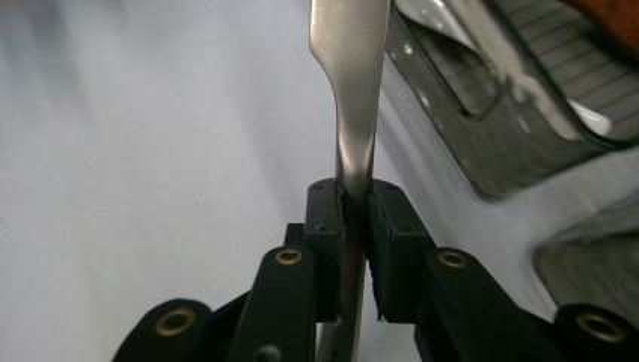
The actual distance between pixel column 362, row 92 and pixel column 305, row 160 is close to 98 millimeters.
The scene depth at pixel column 602, row 293 is 118 millimeters.
The real-world distance between pixel column 226, row 267 and pixel column 618, row 254 is approximately 153 millimeters.
Of the pair pixel column 618, row 254 and pixel column 305, row 160, the one farther out is pixel column 305, row 160.
